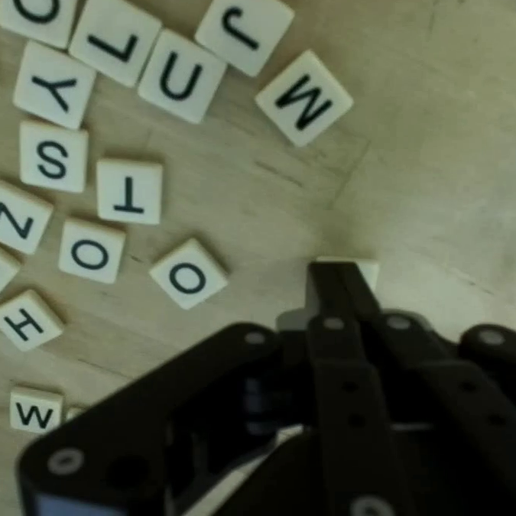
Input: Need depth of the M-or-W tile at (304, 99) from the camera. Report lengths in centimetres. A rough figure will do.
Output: 15 centimetres
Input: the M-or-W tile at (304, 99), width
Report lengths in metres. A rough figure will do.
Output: 0.02 metres
